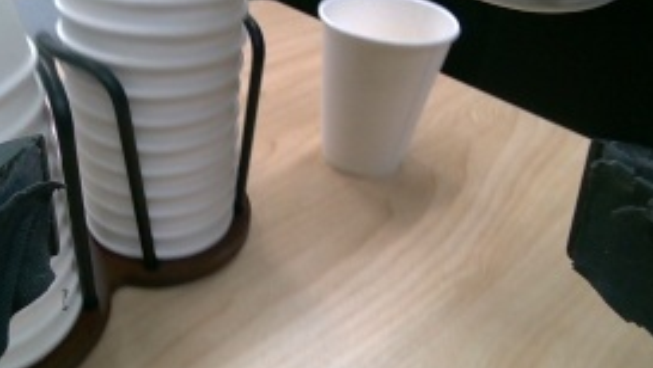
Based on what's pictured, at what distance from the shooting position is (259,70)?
0.853 feet

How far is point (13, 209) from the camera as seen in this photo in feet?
0.230

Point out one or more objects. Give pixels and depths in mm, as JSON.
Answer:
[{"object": "table", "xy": [422, 314], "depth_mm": 290}]

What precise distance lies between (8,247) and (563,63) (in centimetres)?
119.6

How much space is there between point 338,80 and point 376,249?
108mm

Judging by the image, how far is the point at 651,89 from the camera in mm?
1023

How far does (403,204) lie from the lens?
358 millimetres

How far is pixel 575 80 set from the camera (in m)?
1.108

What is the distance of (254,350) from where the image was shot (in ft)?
0.842

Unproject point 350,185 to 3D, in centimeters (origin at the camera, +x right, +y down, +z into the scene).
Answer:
(1.5, 0.0, 36.8)

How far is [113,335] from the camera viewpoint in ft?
0.819

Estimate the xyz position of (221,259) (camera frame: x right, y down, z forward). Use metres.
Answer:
(-0.059, 0.042, 0.287)

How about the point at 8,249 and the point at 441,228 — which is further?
the point at 441,228

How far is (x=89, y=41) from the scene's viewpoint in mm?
200

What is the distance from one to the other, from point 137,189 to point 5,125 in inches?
3.25

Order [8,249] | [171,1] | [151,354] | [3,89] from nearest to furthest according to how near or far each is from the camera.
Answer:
1. [8,249]
2. [3,89]
3. [171,1]
4. [151,354]

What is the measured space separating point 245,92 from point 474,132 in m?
0.196

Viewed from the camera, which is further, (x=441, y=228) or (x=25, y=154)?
(x=441, y=228)
